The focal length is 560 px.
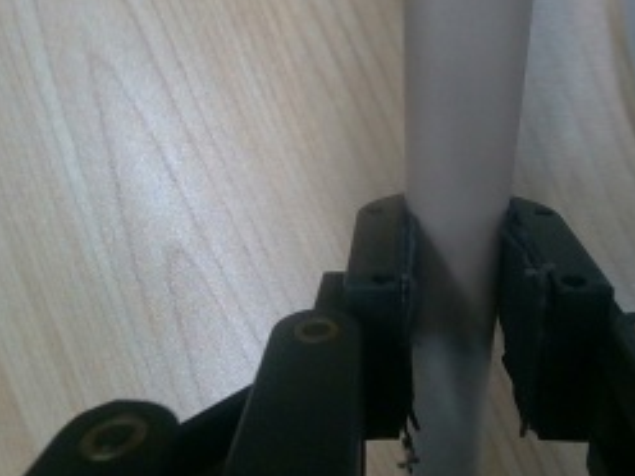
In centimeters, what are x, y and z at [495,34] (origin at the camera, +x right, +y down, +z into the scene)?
(2.3, -2.6, 6.9)

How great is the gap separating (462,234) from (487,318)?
17 mm

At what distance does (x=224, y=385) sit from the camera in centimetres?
13.6

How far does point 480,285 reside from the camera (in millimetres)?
88

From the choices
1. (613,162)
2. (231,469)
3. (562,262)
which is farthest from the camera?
(613,162)

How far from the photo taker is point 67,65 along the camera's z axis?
14.1cm

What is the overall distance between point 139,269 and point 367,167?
0.193ft

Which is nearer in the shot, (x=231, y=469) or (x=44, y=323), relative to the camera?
(x=231, y=469)

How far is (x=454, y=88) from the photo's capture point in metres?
0.074

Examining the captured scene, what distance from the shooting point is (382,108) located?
132 mm

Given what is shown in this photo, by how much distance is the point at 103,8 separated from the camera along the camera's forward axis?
0.461 feet

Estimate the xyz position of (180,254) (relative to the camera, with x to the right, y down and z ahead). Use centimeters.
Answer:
(-3.1, 0.4, 13.7)

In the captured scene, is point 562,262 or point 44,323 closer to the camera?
point 562,262

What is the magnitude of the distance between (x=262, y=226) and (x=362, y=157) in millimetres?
29

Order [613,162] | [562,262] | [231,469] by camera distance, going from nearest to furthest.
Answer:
[231,469], [562,262], [613,162]

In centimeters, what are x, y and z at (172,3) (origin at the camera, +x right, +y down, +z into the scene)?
(-3.4, -5.7, 13.9)

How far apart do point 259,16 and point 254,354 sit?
0.081 m

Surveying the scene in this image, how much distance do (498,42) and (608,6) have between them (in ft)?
0.265

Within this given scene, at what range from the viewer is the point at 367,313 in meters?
0.076

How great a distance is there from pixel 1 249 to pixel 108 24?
0.059m

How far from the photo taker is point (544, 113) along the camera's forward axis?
128 millimetres

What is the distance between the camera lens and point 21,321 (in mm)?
142

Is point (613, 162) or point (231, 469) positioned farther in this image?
point (613, 162)
